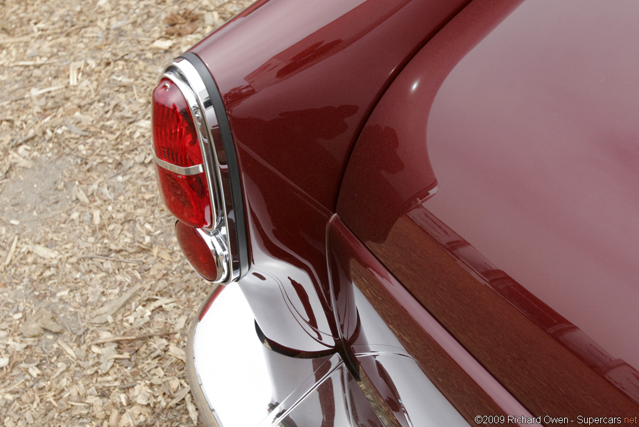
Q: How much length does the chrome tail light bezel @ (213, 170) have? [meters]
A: Approximately 0.245 m.
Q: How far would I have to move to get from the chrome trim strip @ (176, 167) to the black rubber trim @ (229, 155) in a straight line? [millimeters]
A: Approximately 66 mm.
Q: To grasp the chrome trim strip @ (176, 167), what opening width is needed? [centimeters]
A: Approximately 0.9 cm.
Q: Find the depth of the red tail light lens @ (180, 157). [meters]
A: Approximately 0.851 m.
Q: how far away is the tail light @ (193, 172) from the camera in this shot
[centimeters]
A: Approximately 84.9 cm.
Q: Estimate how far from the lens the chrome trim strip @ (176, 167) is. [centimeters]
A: Approximately 85.7 cm.
